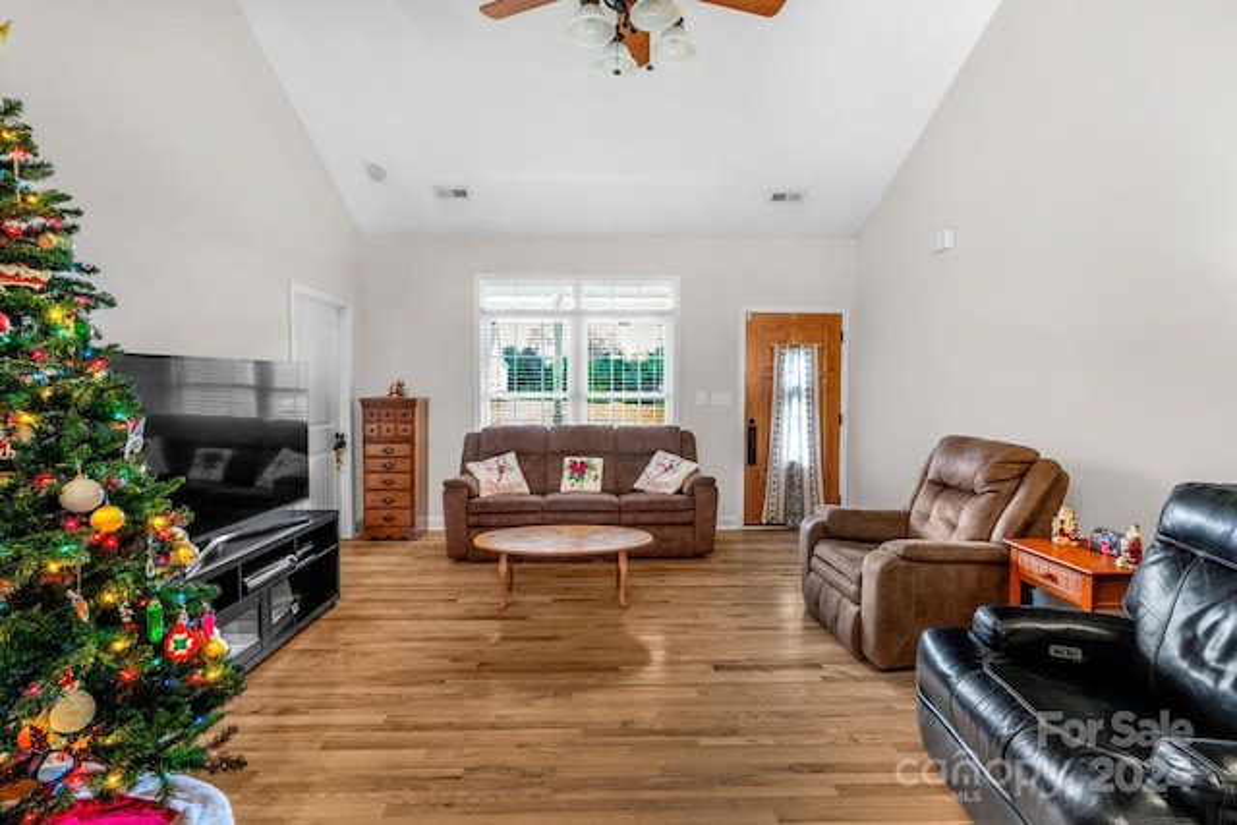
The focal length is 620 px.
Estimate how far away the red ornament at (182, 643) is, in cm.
152.9
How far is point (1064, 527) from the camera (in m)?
2.792
